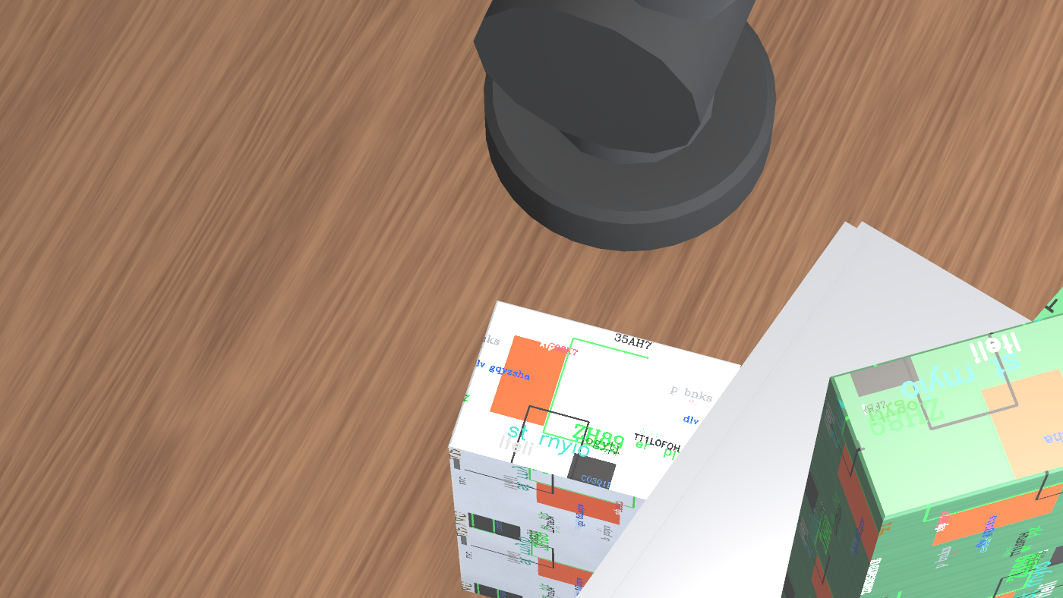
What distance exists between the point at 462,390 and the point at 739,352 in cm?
12.2

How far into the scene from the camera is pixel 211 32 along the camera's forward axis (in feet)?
4.186

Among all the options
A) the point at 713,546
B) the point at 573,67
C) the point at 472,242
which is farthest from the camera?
the point at 472,242

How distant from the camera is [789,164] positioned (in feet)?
4.081

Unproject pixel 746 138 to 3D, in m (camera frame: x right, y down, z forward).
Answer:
(0.095, -0.071, 1.210)

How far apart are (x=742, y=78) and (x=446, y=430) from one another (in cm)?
20.5

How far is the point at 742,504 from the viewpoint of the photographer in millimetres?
893

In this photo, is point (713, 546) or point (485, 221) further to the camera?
point (485, 221)

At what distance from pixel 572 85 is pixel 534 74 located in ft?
0.054

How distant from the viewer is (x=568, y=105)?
44.85 inches

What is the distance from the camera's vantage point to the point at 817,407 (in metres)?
0.908

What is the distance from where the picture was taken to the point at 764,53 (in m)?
1.231

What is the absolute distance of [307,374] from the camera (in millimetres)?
1202

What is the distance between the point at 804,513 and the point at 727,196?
1.415 feet

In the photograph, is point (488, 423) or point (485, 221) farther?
point (485, 221)

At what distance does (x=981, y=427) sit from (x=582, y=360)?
0.340 metres

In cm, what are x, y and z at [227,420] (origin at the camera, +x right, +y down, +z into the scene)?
(-13.2, 5.3, 119.3)

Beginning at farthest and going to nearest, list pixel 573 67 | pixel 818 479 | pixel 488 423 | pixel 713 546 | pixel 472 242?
1. pixel 472 242
2. pixel 573 67
3. pixel 488 423
4. pixel 713 546
5. pixel 818 479

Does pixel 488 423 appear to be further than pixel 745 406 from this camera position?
Yes

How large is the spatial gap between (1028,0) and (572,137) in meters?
0.235

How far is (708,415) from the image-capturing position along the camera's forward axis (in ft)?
2.973

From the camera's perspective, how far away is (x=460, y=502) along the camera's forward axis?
106.4cm

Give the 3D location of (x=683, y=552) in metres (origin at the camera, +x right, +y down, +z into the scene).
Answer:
(0.049, 0.081, 0.886)
